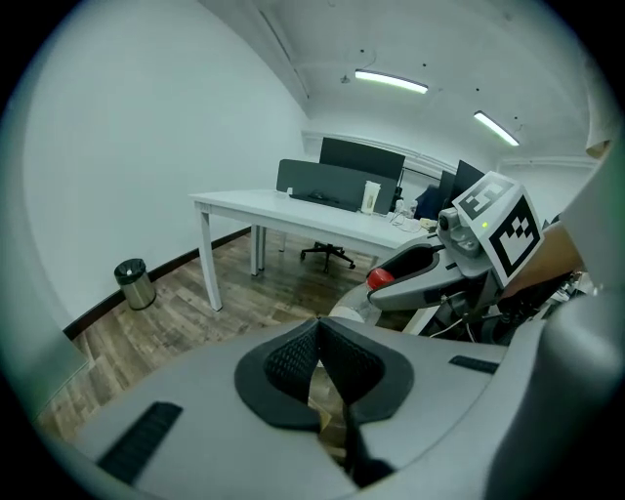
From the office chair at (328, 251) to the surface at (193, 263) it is 5ft.
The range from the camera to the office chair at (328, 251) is 6ft.
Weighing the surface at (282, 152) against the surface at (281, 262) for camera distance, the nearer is the surface at (281, 262).
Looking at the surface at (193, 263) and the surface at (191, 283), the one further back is the surface at (193, 263).
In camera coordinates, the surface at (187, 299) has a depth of 3ft.
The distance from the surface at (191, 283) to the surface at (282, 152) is 8ft.
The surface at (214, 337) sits 2ft from the camera.
